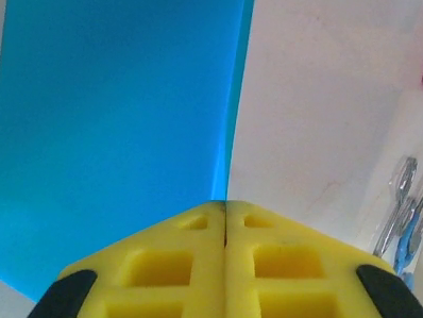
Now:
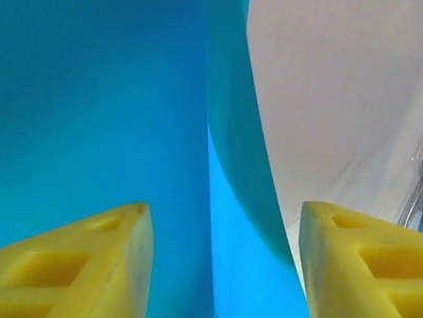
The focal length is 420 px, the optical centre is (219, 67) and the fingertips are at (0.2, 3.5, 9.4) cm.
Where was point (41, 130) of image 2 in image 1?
[51, 135]
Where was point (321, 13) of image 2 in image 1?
[307, 39]
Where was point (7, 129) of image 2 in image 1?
[19, 132]
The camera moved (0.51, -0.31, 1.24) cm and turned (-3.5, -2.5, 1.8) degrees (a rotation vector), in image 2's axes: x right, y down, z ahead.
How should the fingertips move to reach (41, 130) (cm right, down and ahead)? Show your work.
Same point in image 1: (51, 135)
Lens distortion: small
With the camera's turn undone = (51, 135) rotated by (3.5, 2.5, -1.8) degrees = (75, 113)
Disparity in x = 75 - 41 = 34 px
Pixels from centre = 75 - 219 = -144 px
Depth = (focal length × move right - pixels from centre × move ahead) / disparity = (420 × 0.51 - (-144) × 1.24) / 34 = (214.2 - (-178.56)) / 34 = 392.76 / 34 = 11.6 cm
Right of the camera = (x - centre x) × depth / focal length = (41 - 219) × 11.6 / 420 = -4.9 cm
Down from the camera = (y - centre y) × depth / focal length = (130 - 67) × 11.6 / 420 = 1.7 cm
From the fingertips = (right, down, depth) - fingertips = (-4.9, 1.7, 11.6) - (0.2, 3.5, 9.4) = (-5.1, -1.8, 2.2) cm
Would the fingertips close on that exact spot? no
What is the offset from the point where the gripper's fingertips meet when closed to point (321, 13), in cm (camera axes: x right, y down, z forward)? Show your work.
Same point in image 1: (307, 39)
Lens distortion: small
With the camera's turn undone = (307, 39) rotated by (3.5, 2.5, -1.8) degrees = (326, 10)
Disparity in x = 326 - 321 = 5 px, too small to triangulate
Depth ≈ 20.8 cm
Right of the camera = (x - centre x) × depth / focal length = (321 - 219) × 20.8 / 420 = 5.1 cm
Down from the camera = (y - centre y) × depth / focal length = (13 - 67) × 20.8 / 420 = -2.7 cm
From the fingertips = (right, down, depth) - fingertips = (5.1, -2.7, 20.8) - (0.2, 3.5, 9.4) = (4.9, -6.2, 11.4) cm
Would the fingertips close on that exact spot? no
